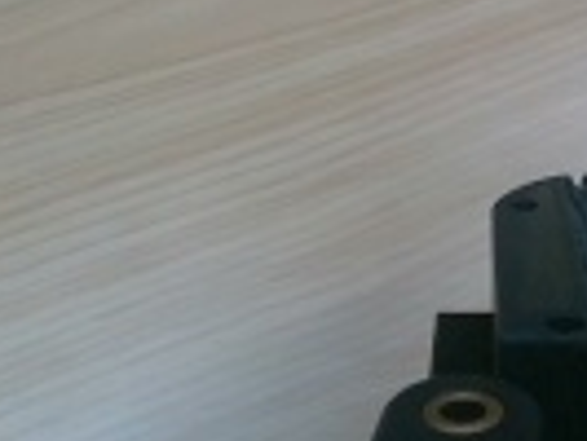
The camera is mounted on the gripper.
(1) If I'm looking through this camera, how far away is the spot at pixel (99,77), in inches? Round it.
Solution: roughly 7 in
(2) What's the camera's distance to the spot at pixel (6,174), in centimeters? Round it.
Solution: roughly 18 cm
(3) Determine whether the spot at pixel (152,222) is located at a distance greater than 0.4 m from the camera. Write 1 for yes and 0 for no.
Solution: 0
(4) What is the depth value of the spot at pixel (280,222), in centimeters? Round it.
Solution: roughly 17 cm
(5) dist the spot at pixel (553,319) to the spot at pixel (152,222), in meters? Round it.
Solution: roughly 0.10 m
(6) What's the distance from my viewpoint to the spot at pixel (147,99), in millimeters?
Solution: roughly 185 mm
